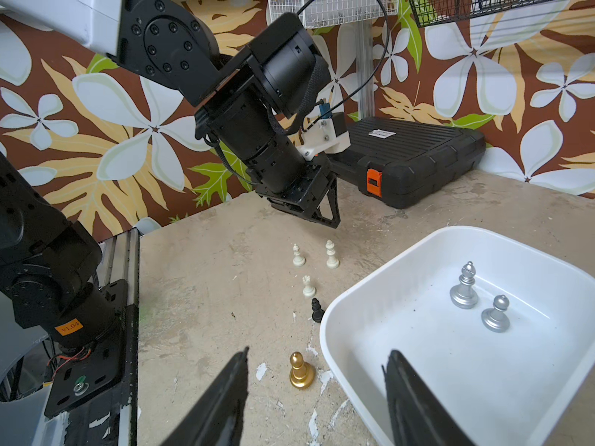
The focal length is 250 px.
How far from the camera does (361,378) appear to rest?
251 millimetres

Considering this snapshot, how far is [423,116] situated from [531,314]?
0.55m

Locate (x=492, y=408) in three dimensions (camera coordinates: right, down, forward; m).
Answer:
(0.170, 0.150, 0.206)

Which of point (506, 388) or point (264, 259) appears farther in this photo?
point (264, 259)

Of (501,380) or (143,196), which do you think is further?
(143,196)

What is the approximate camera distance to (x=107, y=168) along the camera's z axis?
56.5cm

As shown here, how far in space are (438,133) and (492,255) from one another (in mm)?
357

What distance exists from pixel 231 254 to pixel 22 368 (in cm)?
28.4

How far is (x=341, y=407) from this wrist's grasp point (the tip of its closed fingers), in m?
0.19

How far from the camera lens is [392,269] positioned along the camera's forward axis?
0.922 feet

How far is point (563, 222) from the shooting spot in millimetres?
362

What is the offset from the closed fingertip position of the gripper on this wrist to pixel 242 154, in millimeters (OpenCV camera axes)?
(-64, -117, 172)

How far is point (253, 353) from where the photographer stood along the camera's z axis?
0.30 m

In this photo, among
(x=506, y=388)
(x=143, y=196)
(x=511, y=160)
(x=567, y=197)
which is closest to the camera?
(x=506, y=388)

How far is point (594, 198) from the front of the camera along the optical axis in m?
0.41

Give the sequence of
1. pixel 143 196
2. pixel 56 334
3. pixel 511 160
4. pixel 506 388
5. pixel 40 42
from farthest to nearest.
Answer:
pixel 143 196
pixel 511 160
pixel 40 42
pixel 56 334
pixel 506 388

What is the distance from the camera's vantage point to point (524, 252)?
10.11 inches

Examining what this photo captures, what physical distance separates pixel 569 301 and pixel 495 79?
17.92 inches

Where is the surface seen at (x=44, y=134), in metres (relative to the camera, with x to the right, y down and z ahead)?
(-0.466, -0.153, 0.498)

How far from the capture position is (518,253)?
262 millimetres

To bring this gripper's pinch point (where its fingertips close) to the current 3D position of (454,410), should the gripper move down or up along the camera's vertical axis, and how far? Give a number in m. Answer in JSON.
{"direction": "down", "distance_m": 0.104}

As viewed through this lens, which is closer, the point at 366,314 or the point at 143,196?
the point at 366,314

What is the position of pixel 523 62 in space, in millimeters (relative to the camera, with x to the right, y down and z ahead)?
(423, -279, 437)

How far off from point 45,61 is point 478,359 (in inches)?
29.87

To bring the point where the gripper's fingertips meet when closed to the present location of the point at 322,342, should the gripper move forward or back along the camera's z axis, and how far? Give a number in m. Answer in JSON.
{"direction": "forward", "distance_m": 0.128}

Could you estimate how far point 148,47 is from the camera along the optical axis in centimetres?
20.3

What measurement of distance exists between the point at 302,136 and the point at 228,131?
0.355ft
